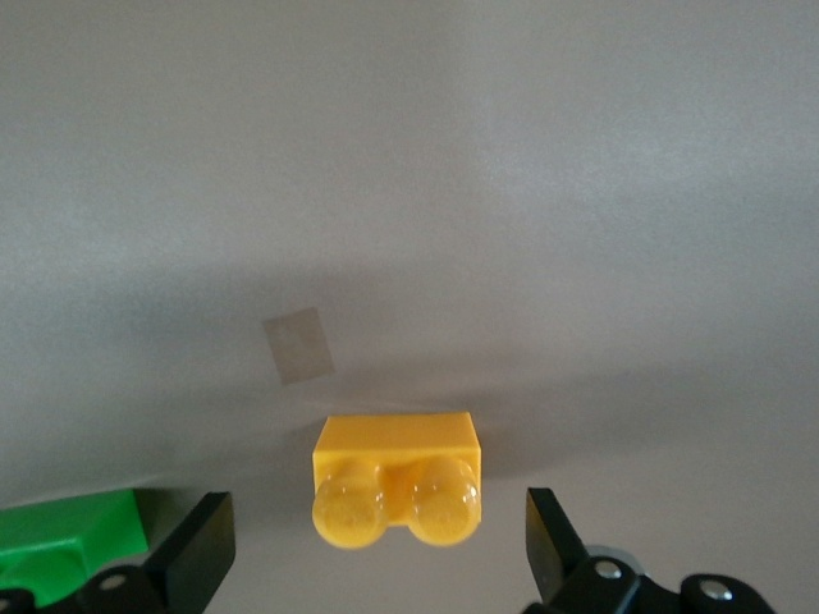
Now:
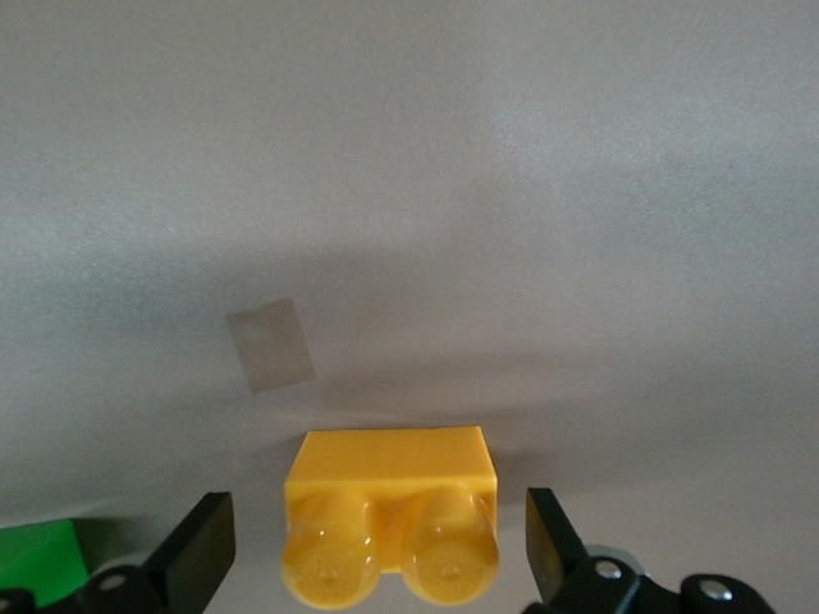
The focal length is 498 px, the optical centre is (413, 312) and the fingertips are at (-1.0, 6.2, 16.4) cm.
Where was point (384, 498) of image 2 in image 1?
[391, 464]
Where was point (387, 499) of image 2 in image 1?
[393, 465]
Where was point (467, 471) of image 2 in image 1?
[457, 444]
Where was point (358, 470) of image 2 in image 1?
[371, 444]
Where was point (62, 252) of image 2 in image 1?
[131, 269]
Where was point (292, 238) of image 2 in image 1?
[316, 258]
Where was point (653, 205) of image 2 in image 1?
[608, 232]
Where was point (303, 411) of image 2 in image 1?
[325, 399]
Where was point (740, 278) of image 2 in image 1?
[680, 291]
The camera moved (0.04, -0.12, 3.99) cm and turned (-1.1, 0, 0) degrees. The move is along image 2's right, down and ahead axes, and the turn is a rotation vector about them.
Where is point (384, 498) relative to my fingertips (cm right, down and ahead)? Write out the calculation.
Match in image 1: (391, 464)
Lens distortion: small
Corrected for the turn = (391, 464) rotated by (1.1, 0, 0) degrees = (391, 454)
Parallax in y = 454 - 498 = -44 px
Pixels from centre = 454 - 312 = 142 px
Depth = (focal length * move down - pixels from centre * move ahead) / parallax = (498 * (-0.12) - 142 * 3.99) / (-44) = (-59.76 - 566.58) / (-44) = -626.34 / (-44) = 14.2 cm
Right of the camera = (x - centre x) * depth / focal length = (384 - 413) * 14.2 / 498 = -0.8 cm
Down from the camera = (y - centre y) * depth / focal length = (498 - 312) * 14.2 / 498 = 5.3 cm
From the fingertips = (right, down, depth) - fingertips = (-0.8, 5.3, 14.2) - (-1.0, 6.2, 16.4) = (0.2, -0.9, -2.2) cm
Between the fingers? maybe
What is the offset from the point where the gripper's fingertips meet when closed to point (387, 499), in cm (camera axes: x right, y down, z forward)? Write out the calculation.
Match in image 1: (393, 465)
Lens distortion: small
Corrected for the turn = (393, 465) rotated by (1.1, 0, 0) degrees = (393, 455)
Parallax in y = 455 - 499 = -44 px
Pixels from centre = 455 - 312 = 143 px
Depth = (focal length * move down - pixels from centre * move ahead) / parallax = (498 * (-0.12) - 143 * 3.99) / (-44) = (-59.76 - 570.57) / (-44) = -630.33 / (-44) = 14.3 cm
Right of the camera = (x - centre x) * depth / focal length = (387 - 413) * 14.3 / 498 = -0.7 cm
Down from the camera = (y - centre y) * depth / focal length = (499 - 312) * 14.3 / 498 = 5.4 cm
From the fingertips = (right, down, depth) - fingertips = (-0.7, 5.4, 14.3) - (-1.0, 6.2, 16.4) = (0.3, -0.8, -2.1) cm
Between the fingers? yes
